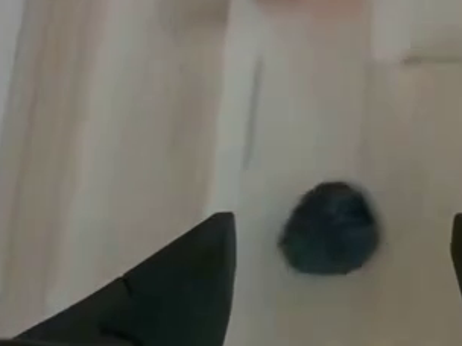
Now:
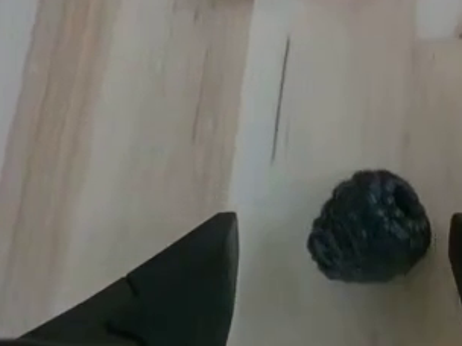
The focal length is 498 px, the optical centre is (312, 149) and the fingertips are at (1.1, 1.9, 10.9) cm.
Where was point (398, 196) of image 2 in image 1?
[355, 204]
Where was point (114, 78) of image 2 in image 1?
[99, 92]
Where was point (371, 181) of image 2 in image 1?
[332, 192]
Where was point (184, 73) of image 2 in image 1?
[164, 90]
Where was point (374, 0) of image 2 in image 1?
[335, 27]
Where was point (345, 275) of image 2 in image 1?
[311, 269]
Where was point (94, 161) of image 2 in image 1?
[84, 168]
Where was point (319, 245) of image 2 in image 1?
[289, 244]
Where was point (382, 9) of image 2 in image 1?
[341, 35]
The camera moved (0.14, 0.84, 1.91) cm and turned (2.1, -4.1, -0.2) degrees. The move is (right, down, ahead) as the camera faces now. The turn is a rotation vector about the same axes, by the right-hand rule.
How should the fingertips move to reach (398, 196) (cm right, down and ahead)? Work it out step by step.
In image 1: (355, 204)
Lens distortion: small
With the camera's turn undone = (355, 204) rotated by (-2.1, 4.1, 0.2) degrees = (391, 223)
Parallax in y = 223 − 196 = 27 px
Pixels from centre = 223 − 149 = 74 px
Depth = (focal length × move down − pixels from centre × move ahead) / parallax = (498 × 0.84 − 74 × 1.91) / 27 = (418.32 − 141.34) / 27 = 276.98 / 27 = 10.3 cm
Right of the camera = (x − centre x) × depth / focal length = (398 − 312) × 10.3 / 498 = 1.8 cm
Down from the camera = (y − centre y) × depth / focal length = (196 − 149) × 10.3 / 498 = 1.0 cm
Offset = (right, down, depth) − fingertips = (1.8, 1.0, 10.3) − (1.1, 1.9, 10.9) = (0.7, -0.9, -0.6) cm
Would closing now pinch that exact spot? maybe
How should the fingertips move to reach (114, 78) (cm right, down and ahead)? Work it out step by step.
In image 1: (99, 92)
Lens distortion: small
With the camera's turn undone = (99, 92) rotated by (-2.1, 4.1, 0.2) degrees = (141, 111)
Parallax in y = 111 − 78 = 33 px
Pixels from centre = 111 − 149 = -38 px
Depth = (focal length × move down − pixels from centre × move ahead) / parallax = (498 × 0.84 − (-38) × 1.91) / 33 = (418.32 − (-72.58)) / 33 = 490.9 / 33 = 14.9 cm
Right of the camera = (x − centre x) × depth / focal length = (114 − 312) × 14.9 / 498 = -5.9 cm
Down from the camera = (y − centre y) × depth / focal length = (78 − 149) × 14.9 / 498 = -2.1 cm
Offset = (right, down, depth) − fingertips = (-5.9, -2.1, 14.9) − (1.1, 1.9, 10.9) = (-7.0, -4.0, 4.0) cm
Would closing now pinch that exact spot? no
